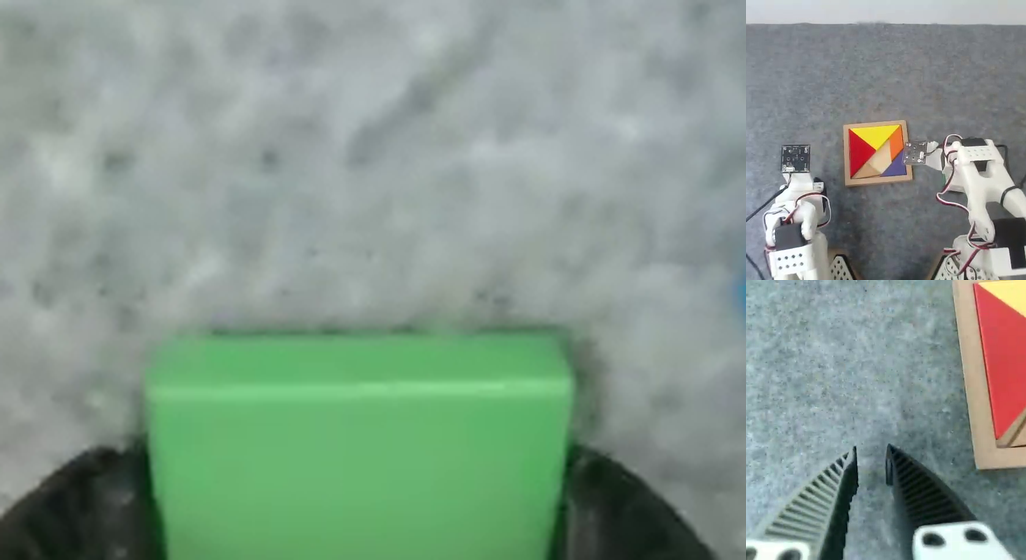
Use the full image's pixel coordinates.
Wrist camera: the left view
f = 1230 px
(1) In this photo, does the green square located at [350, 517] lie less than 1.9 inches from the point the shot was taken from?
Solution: No.
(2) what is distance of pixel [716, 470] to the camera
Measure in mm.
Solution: 118 millimetres.
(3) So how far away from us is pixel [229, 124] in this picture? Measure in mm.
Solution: 101 millimetres.
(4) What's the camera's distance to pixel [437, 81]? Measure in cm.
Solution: 10.0 centimetres.
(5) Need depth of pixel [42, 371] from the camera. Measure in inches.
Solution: 4.4 inches.
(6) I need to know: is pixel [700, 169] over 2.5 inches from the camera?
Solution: Yes.
